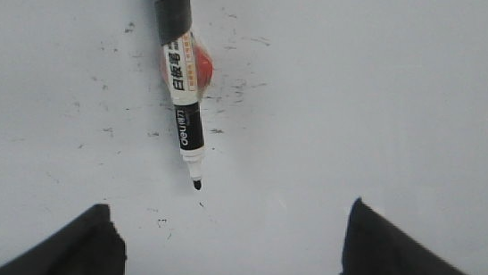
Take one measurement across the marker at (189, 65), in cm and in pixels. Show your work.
Actual size ~ 2.8 cm
Endpoints: (162, 72), (210, 61)
Size in the image = sqrt((210 - 162)**2 + (72 - 61)**2) = 49 px
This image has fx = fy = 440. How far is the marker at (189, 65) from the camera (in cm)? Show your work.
Depth = focal length * actual size / size in the image = 440 * 2.8 / 49 = 25.1 cm
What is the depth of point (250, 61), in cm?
26.3
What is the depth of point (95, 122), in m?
0.276
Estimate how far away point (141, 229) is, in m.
0.311
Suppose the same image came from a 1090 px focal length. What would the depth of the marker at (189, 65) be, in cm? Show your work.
Depth = focal length * actual size / size in the image = 1090 * 2.8 / 49 = 62.3 cm
